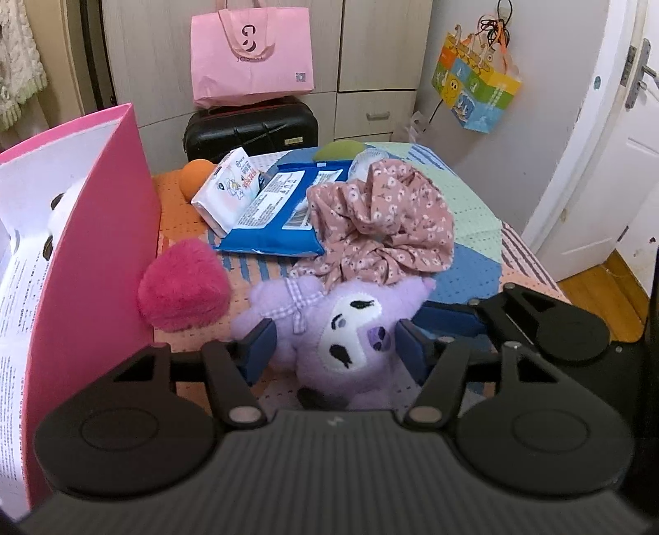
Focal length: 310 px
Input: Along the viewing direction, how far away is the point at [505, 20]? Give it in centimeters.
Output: 57.9cm
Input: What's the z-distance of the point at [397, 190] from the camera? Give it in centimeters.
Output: 18.4cm
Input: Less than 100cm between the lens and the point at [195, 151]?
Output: yes
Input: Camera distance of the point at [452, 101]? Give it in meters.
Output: 0.781m
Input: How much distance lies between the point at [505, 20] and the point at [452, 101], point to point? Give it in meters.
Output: 0.327m
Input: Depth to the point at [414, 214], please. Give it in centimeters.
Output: 19.7cm
